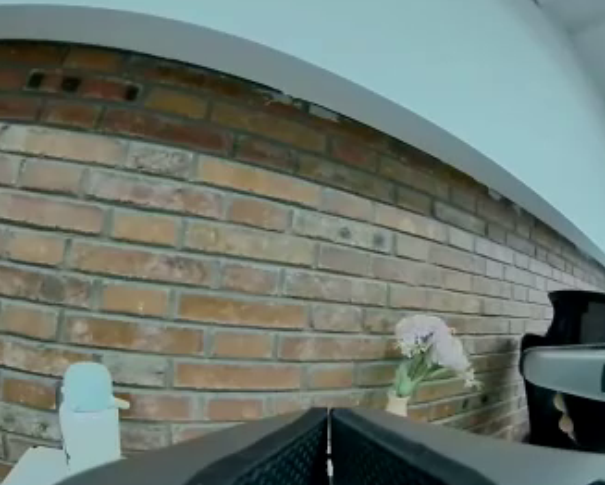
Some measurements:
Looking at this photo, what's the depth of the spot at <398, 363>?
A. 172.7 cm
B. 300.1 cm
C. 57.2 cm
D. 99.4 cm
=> C.
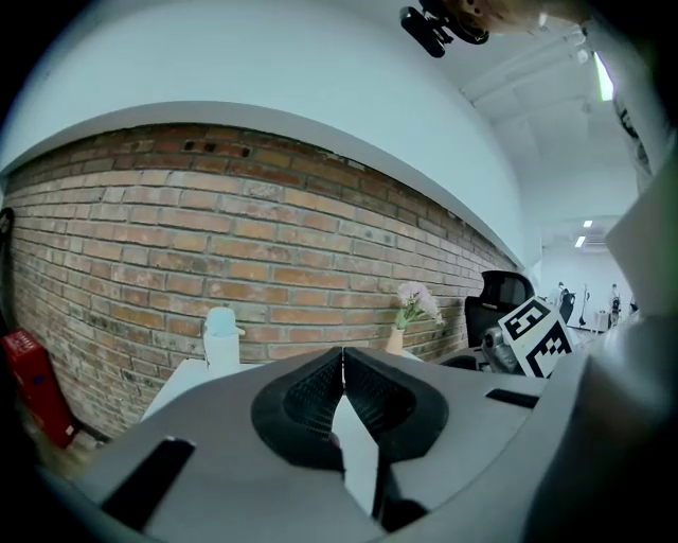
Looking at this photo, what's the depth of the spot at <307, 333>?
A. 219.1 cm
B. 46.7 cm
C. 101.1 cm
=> B.
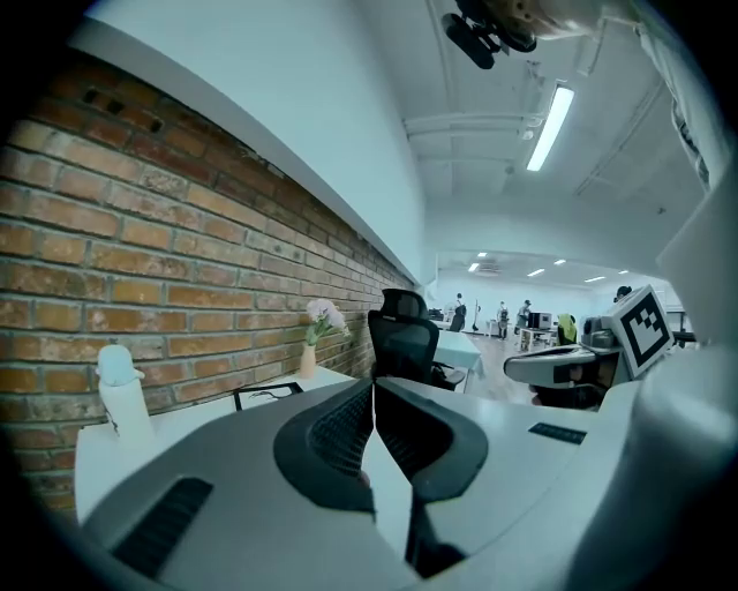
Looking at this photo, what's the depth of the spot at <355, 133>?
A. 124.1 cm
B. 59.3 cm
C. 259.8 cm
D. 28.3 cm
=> B.
